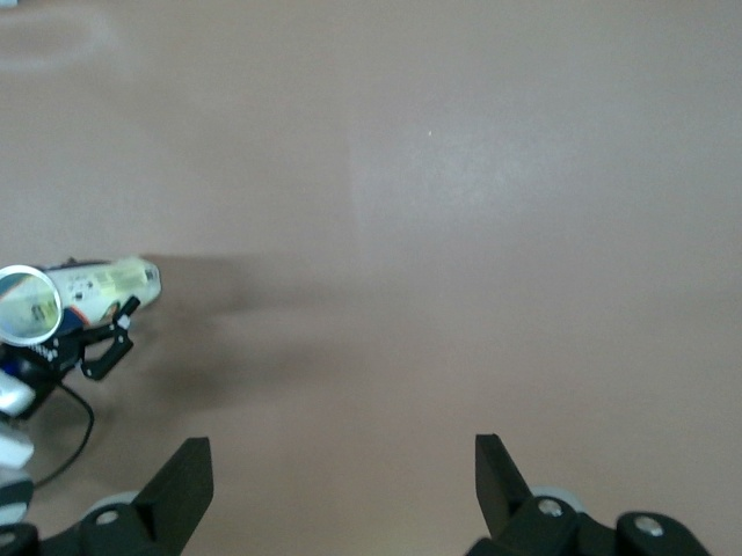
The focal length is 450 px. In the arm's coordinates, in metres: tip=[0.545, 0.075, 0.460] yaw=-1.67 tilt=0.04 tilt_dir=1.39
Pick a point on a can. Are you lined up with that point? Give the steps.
Can: at (70, 297)
Going straight down, the gripper lands at: (377, 285)
Gap right in the image ≈ -0.296 m
Gap up in the image ≈ 0.015 m (measured parallel to the ground, though from here the point appears below the landing spot)
Image right, in the arm's axes = (cos(yaw), sin(yaw)) = (cos(-1.67), sin(-1.67)) = (-0.099, -0.995)
Image up, in the arm's axes = (-sin(yaw), cos(yaw)) = (0.995, -0.099)
Move = gap right · image right + gap up · image up = -0.296 · (-0.099, -0.995) + 0.015 · (0.995, -0.099) = (0.044, 0.293) m
New position = tip + move = (0.545, 0.075) + (0.044, 0.293) = (0.589, 0.368) m
Distance to move = √(0.044² + 0.293²) = 0.296 m
Lined up (within 0.02 m)? 0.296 ≥ 0.02, so no
